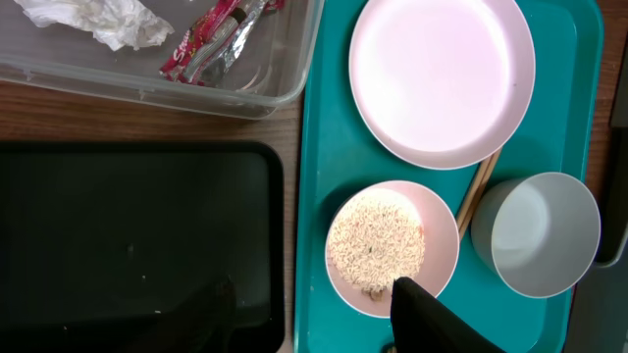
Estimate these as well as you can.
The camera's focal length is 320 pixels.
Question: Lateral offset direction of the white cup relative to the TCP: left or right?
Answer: right

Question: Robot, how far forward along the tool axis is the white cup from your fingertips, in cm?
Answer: 21.5 cm

